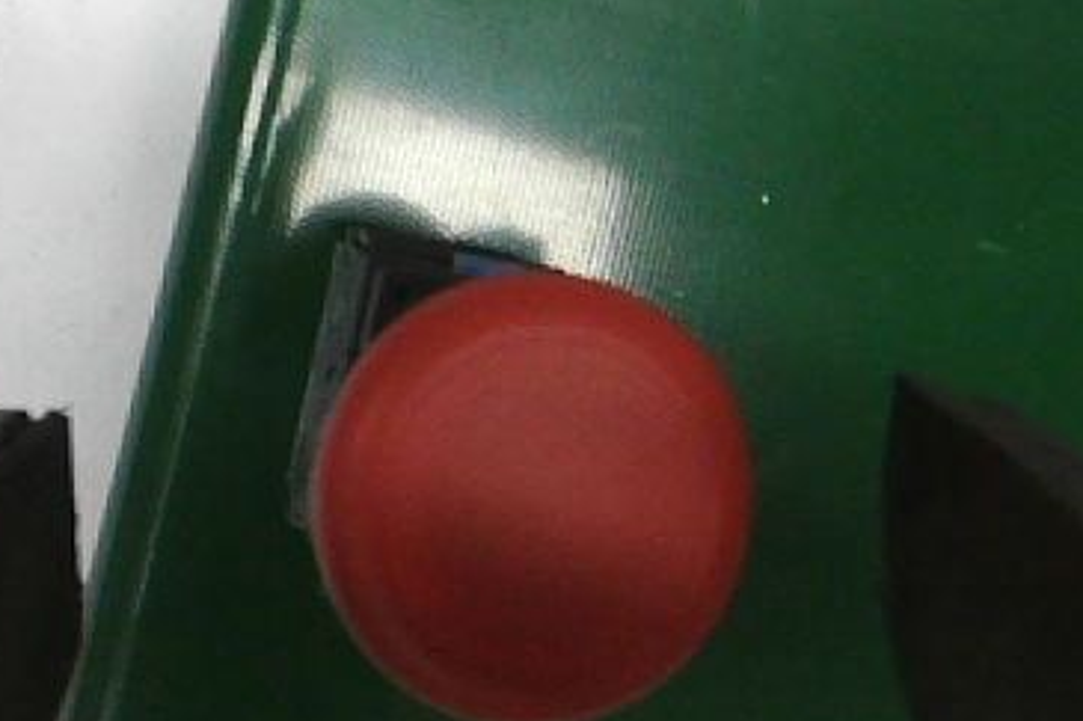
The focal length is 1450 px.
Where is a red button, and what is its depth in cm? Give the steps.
Location: (532, 488)
Endpoints: (313, 499), (749, 499)
Apparent size = 749 − 313 = 436 px
True size ≈ 3.8 cm
Distance = focal length × true size ÷ apparent size = 1450 × 3.8 ÷ 436 = 12.6 cm
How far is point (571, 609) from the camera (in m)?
0.124
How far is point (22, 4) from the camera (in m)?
0.255
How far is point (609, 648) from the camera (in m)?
0.124
